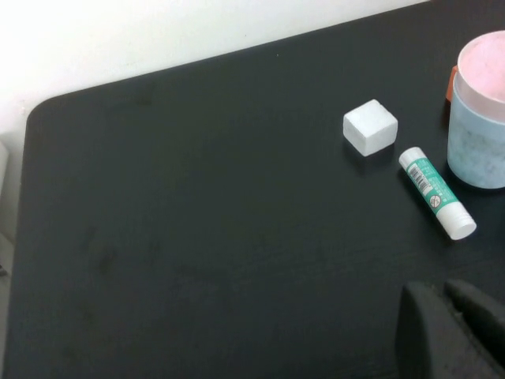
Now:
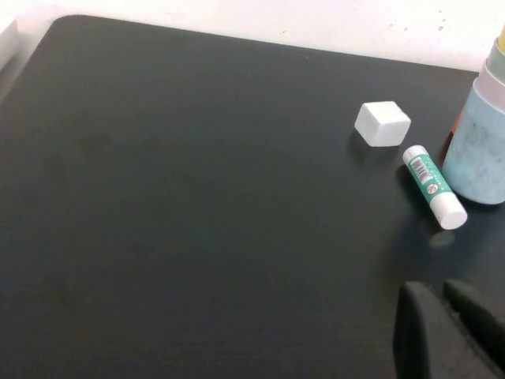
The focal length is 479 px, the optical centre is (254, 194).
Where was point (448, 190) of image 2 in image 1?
[452, 200]
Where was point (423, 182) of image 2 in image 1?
[425, 193]
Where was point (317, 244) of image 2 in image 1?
[335, 309]
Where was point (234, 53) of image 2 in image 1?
[204, 83]
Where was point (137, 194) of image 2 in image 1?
[158, 313]
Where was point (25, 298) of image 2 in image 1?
out of view
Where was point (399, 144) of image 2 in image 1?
[393, 142]
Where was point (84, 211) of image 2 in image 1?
[117, 351]
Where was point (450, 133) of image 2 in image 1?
[446, 100]
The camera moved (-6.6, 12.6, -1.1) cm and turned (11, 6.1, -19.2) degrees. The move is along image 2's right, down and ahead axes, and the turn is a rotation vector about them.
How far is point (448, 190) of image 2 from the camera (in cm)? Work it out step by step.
Match in image 1: (452, 200)
Lens distortion: small
With the camera's turn undone = (452, 200) rotated by (-11, -6.1, 19.2) degrees = (373, 347)
Disparity in y = 347 - 190 = 157 px
Pixels from centre = 347 - 194 = 153 px
Depth = (focal length * move down - pixels from centre * move ahead) / disparity = (479 * 12.6 - 153 * (-1.1)) / 157 = (6035.4 - (-168.3)) / 157 = 6203.7 / 157 = 39.5 cm
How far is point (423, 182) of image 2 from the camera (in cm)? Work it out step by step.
Match in image 1: (425, 193)
Lens distortion: small
With the camera's turn undone = (425, 193) rotated by (-11, -6.1, 19.2) degrees = (350, 331)
Disparity in y = 331 - 182 = 149 px
Pixels from centre = 331 - 194 = 137 px
Depth = (focal length * move down - pixels from centre * move ahead) / disparity = (479 * 12.6 - 137 * (-1.1)) / 149 = (6035.4 - (-150.7)) / 149 = 6186.1 / 149 = 41.5 cm
